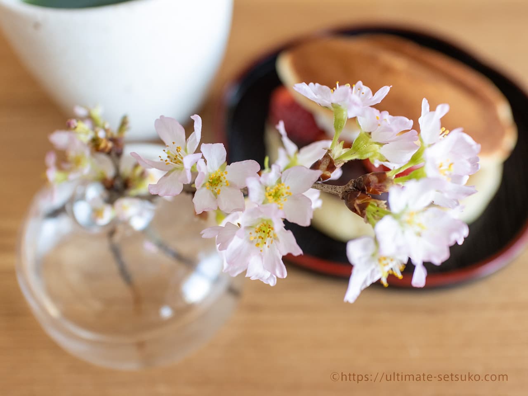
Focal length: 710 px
Grasp planning: width of the clear glass vase?
71 millimetres.
Guess the length of the pink cherry blossom @ [448, 156].
30 millimetres.
